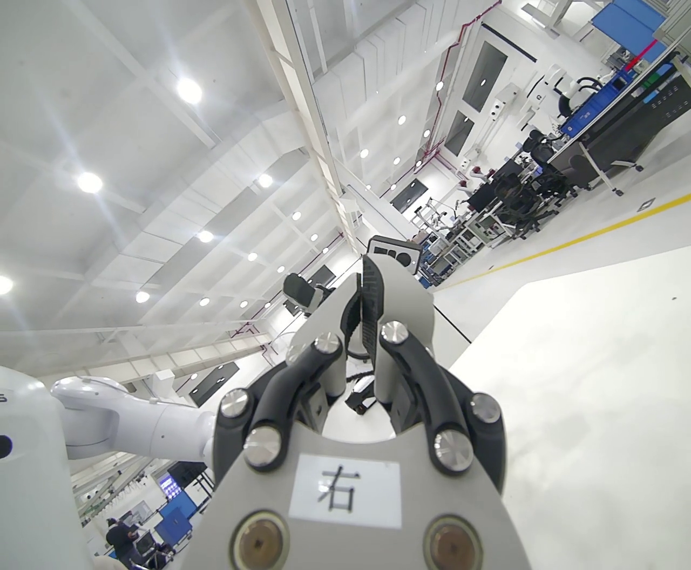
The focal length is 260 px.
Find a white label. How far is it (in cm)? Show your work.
Position in the image: (332, 489)
Opposite edges: (294, 486), (401, 496)
Size in pixels = sqrt((401 - 294)^2 + (496 - 486)^2) = 107 px
Physical size ≈ 2.2 cm
Distance = focal length * physical size / size in pixels = 260 * 2.2 / 107 = 5.3 cm
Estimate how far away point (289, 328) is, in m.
6.425
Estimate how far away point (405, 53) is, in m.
4.040
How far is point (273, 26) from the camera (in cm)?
246.8
